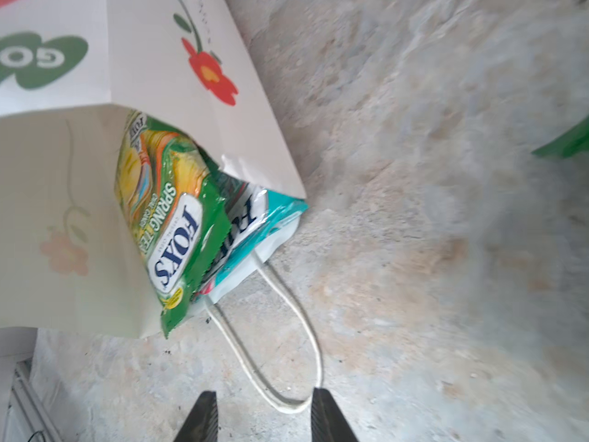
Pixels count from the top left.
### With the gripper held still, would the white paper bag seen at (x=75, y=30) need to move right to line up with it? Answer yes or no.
yes

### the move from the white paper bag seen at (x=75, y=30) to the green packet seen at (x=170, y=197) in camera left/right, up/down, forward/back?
right 0.017 metres, down 0.058 metres, forward 0.071 metres

